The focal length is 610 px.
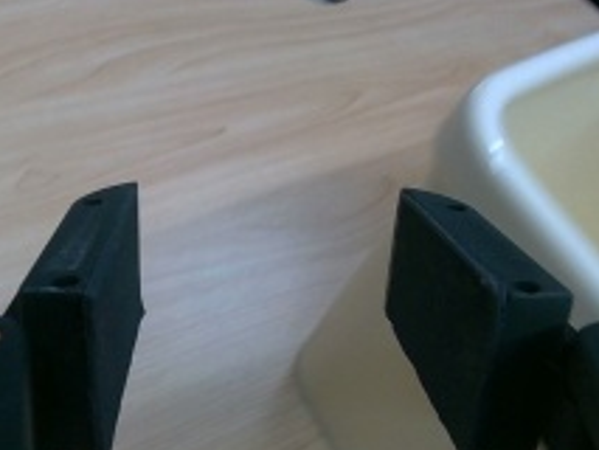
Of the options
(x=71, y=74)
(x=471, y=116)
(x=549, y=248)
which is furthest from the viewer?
(x=71, y=74)

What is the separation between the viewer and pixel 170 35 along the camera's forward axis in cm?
34.9

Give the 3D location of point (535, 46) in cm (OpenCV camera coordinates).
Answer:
(17.2, -13.3, 47.8)

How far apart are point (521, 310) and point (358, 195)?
0.25 meters

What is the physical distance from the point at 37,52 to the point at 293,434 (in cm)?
22.9

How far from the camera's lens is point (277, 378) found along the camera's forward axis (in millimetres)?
251

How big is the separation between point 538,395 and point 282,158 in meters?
0.25

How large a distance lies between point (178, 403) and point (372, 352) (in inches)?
3.01

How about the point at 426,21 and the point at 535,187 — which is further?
the point at 426,21

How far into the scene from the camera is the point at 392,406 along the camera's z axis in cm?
21.1

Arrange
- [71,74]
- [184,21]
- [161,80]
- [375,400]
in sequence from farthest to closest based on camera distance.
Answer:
[184,21], [161,80], [71,74], [375,400]

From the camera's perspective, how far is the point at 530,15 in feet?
1.65

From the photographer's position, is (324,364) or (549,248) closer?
(549,248)

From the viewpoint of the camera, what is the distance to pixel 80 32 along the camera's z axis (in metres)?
0.33

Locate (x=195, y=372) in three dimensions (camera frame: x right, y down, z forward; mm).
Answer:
(-42, 59, 240)

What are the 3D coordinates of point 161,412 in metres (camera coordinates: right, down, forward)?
(-0.052, 0.070, 0.226)

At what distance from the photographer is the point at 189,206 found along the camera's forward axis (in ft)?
0.93

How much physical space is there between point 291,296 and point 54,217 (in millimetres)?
110

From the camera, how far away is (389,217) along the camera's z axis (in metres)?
0.33

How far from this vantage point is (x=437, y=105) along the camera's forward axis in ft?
1.30

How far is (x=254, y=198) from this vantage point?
0.986ft

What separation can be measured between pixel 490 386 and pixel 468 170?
74 mm
